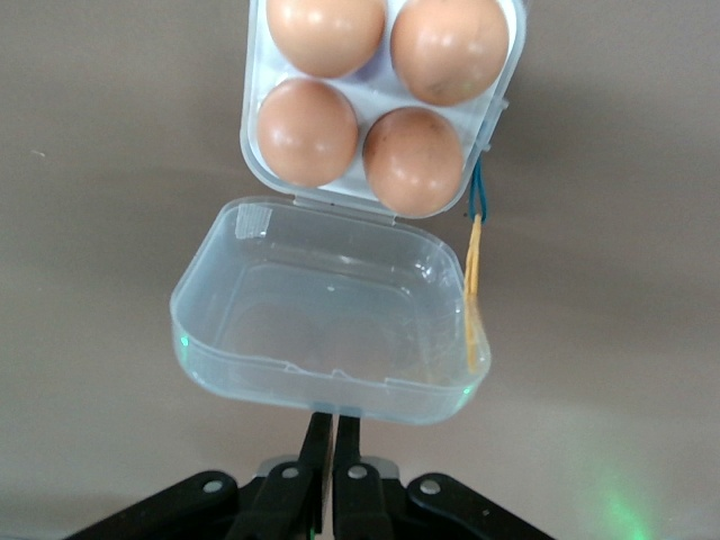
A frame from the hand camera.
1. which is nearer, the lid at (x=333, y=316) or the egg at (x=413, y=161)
The egg.
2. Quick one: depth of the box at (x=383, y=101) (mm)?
178 millimetres.
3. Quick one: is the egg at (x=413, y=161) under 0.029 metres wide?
No.
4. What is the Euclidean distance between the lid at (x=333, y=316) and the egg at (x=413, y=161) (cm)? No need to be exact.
8 centimetres.
